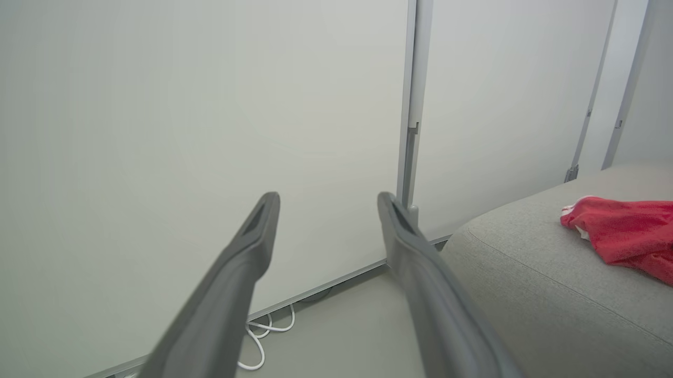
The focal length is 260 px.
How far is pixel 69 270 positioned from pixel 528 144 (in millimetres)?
1432

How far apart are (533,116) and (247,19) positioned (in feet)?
3.560

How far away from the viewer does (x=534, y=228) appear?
1.500 ft

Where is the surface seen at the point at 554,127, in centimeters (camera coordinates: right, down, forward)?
(96.0, -23.4, 110.7)

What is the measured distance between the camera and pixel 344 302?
77.0 centimetres

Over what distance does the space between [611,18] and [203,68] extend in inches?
66.52

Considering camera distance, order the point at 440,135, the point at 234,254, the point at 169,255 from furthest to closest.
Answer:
the point at 440,135, the point at 169,255, the point at 234,254

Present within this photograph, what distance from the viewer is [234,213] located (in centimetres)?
54.6

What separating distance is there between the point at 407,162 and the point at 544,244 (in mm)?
398

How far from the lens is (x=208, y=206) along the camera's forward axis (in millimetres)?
518

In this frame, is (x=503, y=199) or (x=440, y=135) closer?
(x=440, y=135)

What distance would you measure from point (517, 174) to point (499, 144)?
0.759 feet

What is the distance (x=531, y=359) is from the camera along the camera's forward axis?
37.1 centimetres

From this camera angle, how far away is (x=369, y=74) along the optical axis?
0.605 meters

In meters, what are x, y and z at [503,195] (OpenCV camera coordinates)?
(0.702, 0.062, 1.069)

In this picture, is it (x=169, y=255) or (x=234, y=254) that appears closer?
(x=234, y=254)

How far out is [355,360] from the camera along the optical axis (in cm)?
59.9

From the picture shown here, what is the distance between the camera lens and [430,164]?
31.43 inches

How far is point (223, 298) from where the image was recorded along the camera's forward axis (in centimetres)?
6.5

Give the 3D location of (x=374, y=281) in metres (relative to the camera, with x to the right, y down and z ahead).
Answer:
(0.125, 0.335, 0.848)

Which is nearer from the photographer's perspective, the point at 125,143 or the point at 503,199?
the point at 125,143

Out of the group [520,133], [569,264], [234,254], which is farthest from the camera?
[520,133]

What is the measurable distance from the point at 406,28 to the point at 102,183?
70.4cm
